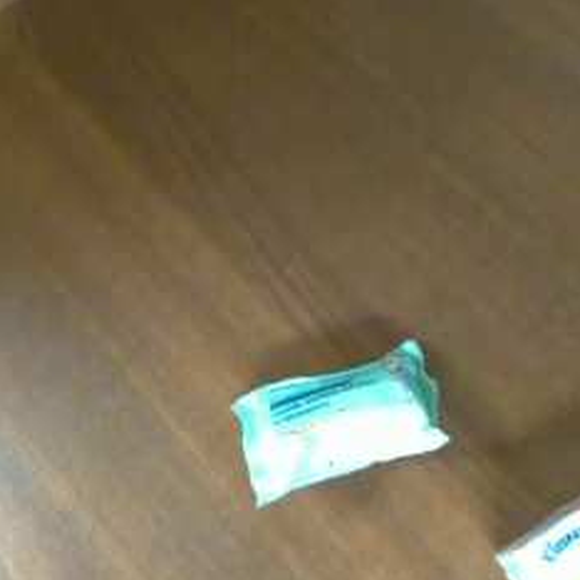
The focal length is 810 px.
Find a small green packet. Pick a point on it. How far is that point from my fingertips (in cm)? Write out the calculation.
Where the fingertips would meet: pixel (224, 530), depth: about 9.5 cm
Small green packet: pixel (333, 425), depth: about 45.1 cm
Ahead = object depth - fingertip depth = 45.1 - 9.5 = 35.6 cm
Right of the fingertips: about 5.7 cm
Down from the fingertips: about 6.7 cm
Straight-line distance = sqrt(ahead^2 + right^2 + down^2) = sqrt(35.6^2 + 5.7^2 + 6.7^2) = 36.7 cm
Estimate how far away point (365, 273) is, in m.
0.528
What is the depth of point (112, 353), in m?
0.524
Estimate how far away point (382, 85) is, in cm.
58.3
